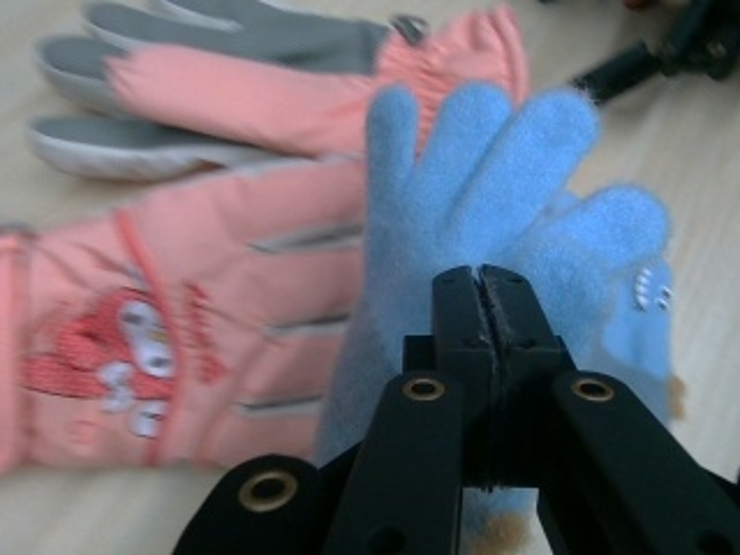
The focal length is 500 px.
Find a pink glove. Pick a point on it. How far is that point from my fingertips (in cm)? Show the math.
Where the fingertips would meet: at (478, 306), depth ≈ 11.2 cm
Pink glove: at (144, 331), depth ≈ 16.2 cm
Ahead = object depth − fingertip depth = 16.2 − 11.2 = 5.0 cm
Right of the fingertips ≈ -10.4 cm
Down from the fingertips ≈ 1.1 cm
Straight-line distance = √(ahead² + right² + down²) = √(5.0² + (-10.4)² + 1.1²) = 11.6 cm
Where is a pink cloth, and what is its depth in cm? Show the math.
Position in the image: (287, 109)
Edges: (134, 113), (527, 67)
Apparent size = √((527 − 134)² + (113 − 67)²) = 396 px
Real size ≈ 15.4 cm
Distance = focal length × real size / apparent size = 500 × 15.4 / 396 = 19.4 cm
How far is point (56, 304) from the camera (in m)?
0.16
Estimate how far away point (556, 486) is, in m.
0.07
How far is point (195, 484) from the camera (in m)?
0.18
